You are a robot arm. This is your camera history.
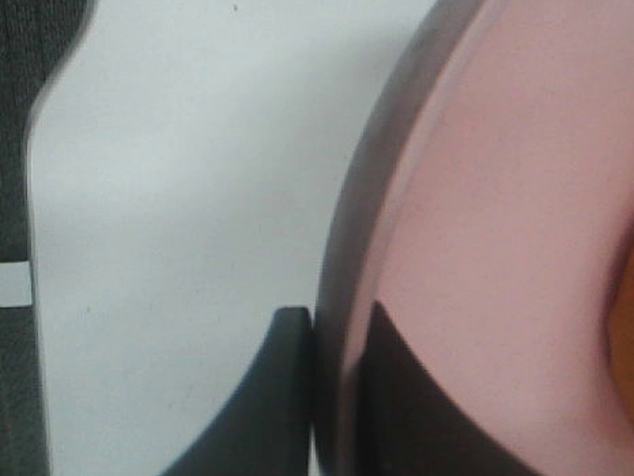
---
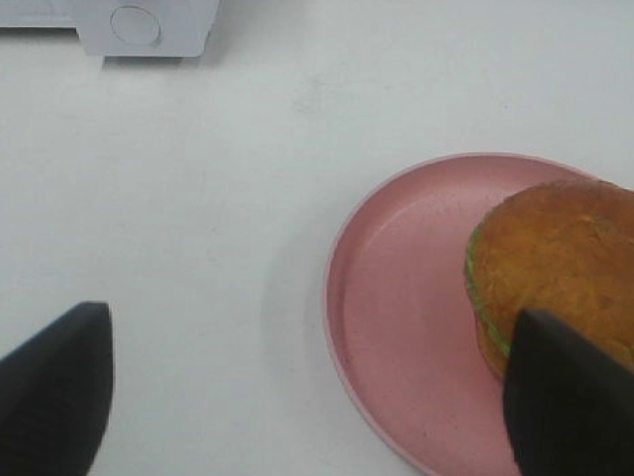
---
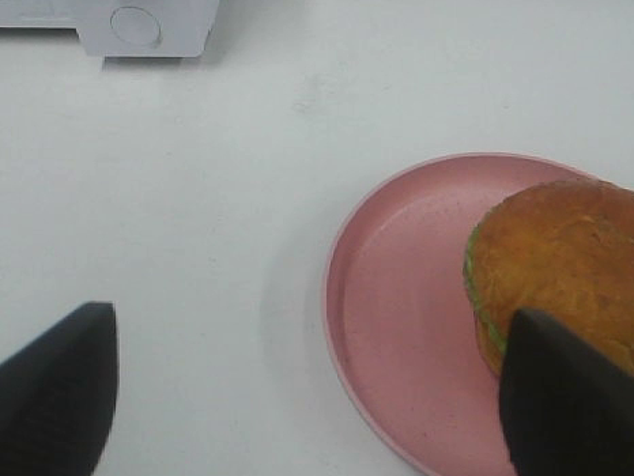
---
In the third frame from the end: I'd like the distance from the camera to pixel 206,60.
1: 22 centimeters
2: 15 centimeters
1
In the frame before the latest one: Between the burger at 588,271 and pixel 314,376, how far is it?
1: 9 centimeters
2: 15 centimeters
2
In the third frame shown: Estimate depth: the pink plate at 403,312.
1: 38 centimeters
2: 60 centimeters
1
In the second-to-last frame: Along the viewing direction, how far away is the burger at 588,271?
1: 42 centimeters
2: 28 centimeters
2
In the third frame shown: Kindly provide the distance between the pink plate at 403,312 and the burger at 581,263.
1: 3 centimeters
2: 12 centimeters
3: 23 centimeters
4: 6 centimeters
2
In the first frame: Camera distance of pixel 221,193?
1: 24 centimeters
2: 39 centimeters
1
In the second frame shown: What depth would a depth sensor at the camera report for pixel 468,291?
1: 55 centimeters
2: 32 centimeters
2
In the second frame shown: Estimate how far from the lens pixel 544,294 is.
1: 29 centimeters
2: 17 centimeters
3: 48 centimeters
1
